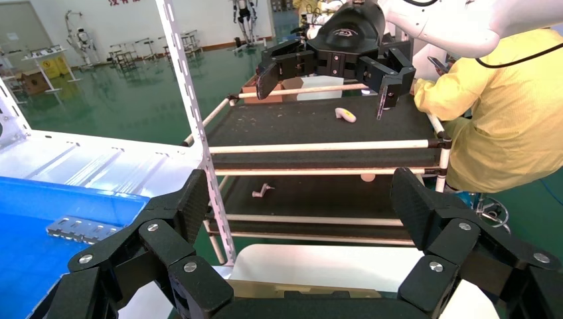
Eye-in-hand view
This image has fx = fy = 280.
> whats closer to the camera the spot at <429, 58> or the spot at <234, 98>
The spot at <234, 98>.
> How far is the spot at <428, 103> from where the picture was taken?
1.13 m.
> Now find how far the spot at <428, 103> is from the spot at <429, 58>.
2.07 m.
